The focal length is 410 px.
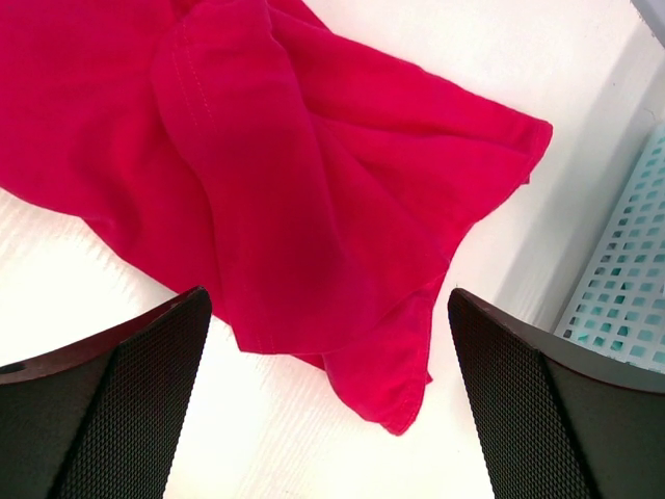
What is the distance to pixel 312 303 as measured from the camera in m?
0.192

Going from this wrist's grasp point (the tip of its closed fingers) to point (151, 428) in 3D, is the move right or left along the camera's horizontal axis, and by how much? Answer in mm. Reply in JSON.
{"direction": "left", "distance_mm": 45}

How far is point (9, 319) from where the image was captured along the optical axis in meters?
0.187

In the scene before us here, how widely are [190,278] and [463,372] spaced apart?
0.138 m

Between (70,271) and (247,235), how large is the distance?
8.8 cm

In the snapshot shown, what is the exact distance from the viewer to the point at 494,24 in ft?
0.876

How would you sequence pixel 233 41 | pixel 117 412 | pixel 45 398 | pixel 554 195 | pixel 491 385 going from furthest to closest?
pixel 554 195
pixel 233 41
pixel 491 385
pixel 117 412
pixel 45 398

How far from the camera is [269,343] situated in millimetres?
201

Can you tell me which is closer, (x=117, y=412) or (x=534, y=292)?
(x=117, y=412)

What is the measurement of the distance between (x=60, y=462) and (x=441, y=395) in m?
0.249

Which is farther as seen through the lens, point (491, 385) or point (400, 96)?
point (400, 96)

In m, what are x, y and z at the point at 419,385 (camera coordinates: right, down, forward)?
(0.048, 0.076, 0.227)

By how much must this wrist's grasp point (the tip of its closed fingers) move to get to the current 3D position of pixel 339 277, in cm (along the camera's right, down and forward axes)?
(0.5, -0.5, 4.4)

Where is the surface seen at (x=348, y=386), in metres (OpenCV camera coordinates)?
(0.008, 0.074, 0.218)

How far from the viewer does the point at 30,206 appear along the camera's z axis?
0.185m

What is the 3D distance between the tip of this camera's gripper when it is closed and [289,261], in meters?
0.047

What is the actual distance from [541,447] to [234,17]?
18.0 centimetres

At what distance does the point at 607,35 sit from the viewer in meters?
0.304

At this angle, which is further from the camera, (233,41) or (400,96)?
(400,96)

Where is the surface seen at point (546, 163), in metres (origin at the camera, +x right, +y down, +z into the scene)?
(0.154, -0.062, 0.294)

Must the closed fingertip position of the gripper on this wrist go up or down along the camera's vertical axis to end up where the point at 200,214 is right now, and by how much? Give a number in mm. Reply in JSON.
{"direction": "up", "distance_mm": 35}

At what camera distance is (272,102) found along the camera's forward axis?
0.586 feet

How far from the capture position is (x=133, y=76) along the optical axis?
180 millimetres

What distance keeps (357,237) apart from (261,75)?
3.60 inches

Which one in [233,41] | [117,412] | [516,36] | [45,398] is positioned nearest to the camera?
[45,398]

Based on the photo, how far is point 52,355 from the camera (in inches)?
3.45
